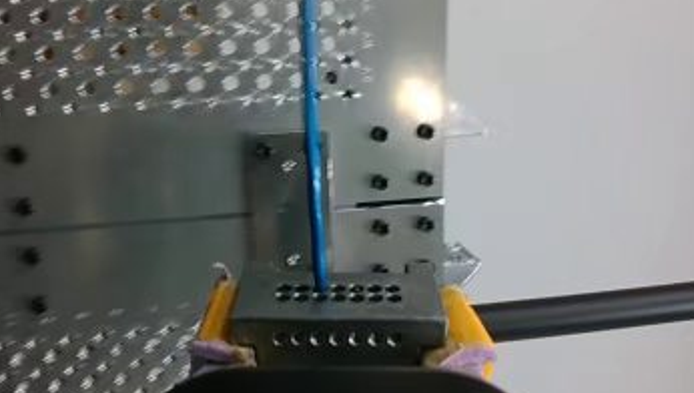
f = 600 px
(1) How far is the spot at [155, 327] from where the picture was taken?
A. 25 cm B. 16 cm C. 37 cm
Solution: C.
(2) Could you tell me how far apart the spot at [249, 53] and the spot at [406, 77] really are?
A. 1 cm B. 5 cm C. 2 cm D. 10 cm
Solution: D.
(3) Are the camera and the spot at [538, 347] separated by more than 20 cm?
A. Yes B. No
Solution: A.
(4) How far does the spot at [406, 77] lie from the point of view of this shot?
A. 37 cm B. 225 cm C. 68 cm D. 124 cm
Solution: A.
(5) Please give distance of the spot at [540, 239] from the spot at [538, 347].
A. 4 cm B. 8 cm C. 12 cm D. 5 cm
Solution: B.
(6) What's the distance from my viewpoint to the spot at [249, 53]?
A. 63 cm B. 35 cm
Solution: B.
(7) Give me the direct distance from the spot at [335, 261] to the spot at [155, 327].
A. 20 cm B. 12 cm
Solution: B.
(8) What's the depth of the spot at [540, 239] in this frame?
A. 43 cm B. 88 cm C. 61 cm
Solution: A.
